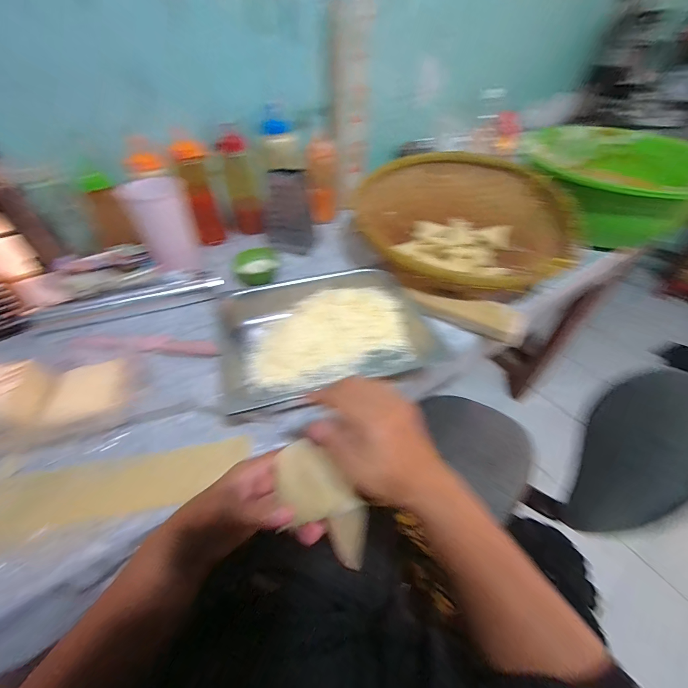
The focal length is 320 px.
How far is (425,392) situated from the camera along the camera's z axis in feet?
1.913

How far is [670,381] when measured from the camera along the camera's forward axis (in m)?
0.569

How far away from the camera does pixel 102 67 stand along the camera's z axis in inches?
22.35

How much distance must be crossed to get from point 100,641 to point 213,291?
1.625 feet

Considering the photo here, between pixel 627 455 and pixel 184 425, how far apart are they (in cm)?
72.5

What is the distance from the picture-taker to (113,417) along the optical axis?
0.437 metres

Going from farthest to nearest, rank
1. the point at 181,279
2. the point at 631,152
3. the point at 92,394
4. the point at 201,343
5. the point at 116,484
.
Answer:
the point at 631,152 → the point at 181,279 → the point at 201,343 → the point at 92,394 → the point at 116,484

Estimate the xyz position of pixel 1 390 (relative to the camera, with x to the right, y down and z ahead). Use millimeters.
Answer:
(-420, 57, 392)

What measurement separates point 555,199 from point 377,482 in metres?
0.720

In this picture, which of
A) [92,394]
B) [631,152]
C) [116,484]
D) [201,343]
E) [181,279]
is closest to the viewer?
[116,484]

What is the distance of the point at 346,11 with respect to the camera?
0.668 metres

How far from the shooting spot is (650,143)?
0.821 meters

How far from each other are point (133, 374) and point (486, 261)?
2.211ft

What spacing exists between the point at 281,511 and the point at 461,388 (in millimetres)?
1218

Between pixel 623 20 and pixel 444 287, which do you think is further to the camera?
pixel 623 20

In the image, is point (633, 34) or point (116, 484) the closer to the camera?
point (116, 484)

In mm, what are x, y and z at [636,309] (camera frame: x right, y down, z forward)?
(1825, -214, 1996)

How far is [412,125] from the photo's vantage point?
921mm

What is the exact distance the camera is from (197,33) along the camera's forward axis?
60.0 cm

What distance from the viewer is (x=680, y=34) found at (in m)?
1.222

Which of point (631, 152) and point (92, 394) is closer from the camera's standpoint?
point (92, 394)

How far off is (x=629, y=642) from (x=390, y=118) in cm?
175.8

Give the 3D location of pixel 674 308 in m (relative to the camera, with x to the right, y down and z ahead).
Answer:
(1.914, -0.208, 1.851)
